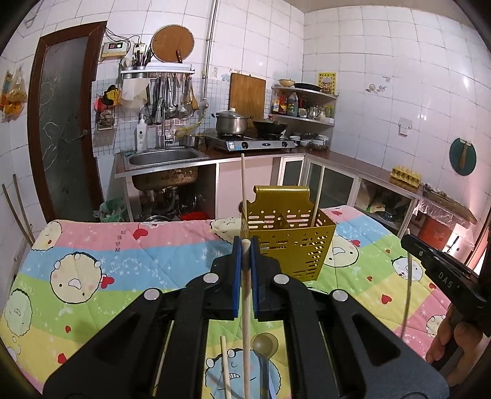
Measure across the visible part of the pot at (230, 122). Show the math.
Physical size ≈ 26.3 cm
Opposite edges: (215, 127), (249, 117)
Apparent size = √((249 − 215)² + (127 − 117)²) = 35 px
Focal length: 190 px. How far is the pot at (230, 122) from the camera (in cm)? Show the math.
Depth = focal length × physical size ÷ apparent size = 190 × 26.3 ÷ 35 = 142.8 cm
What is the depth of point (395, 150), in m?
1.40
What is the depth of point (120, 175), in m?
0.81
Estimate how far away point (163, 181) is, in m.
1.05
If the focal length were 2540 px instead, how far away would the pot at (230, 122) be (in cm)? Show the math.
Depth = focal length × physical size ÷ apparent size = 2540 × 26.3 ÷ 35 = 1908.6 cm
